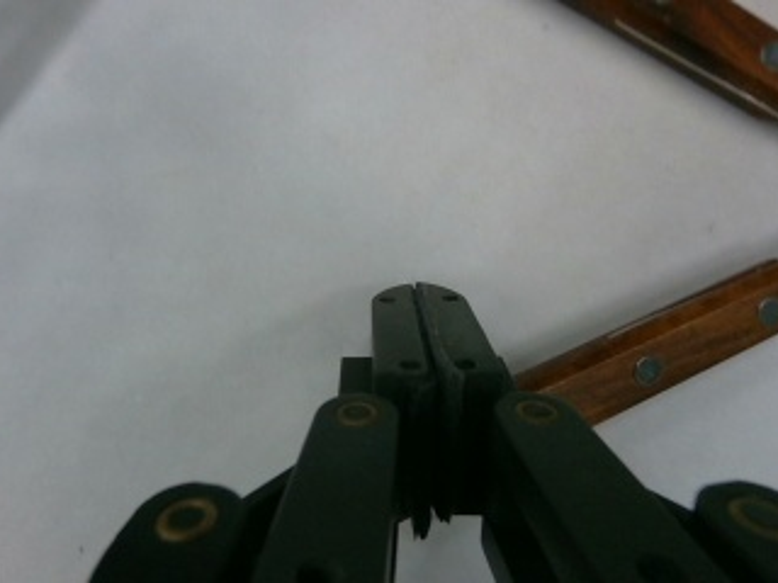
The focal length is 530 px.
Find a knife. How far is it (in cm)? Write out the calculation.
Location: (645, 358)
Opposite edges: (698, 292), (729, 358)
Apparent size = √((729 - 698)² + (358 - 292)²) = 73 px
Physical size ≈ 1.4 cm
Depth = focal length × physical size / apparent size = 530 × 1.4 / 73 = 10.2 cm
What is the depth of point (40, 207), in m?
0.11
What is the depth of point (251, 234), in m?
0.11
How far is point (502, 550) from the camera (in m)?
0.07
